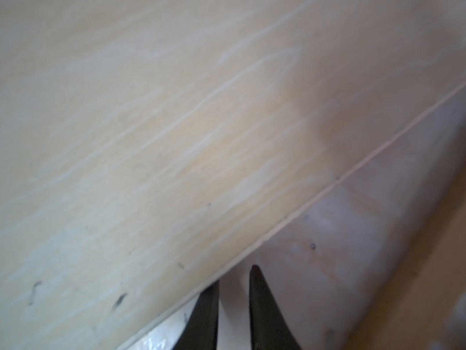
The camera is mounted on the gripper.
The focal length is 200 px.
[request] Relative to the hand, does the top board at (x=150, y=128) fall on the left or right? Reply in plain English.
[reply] To bring the tool in line with the top board at (x=150, y=128), nudge it left.
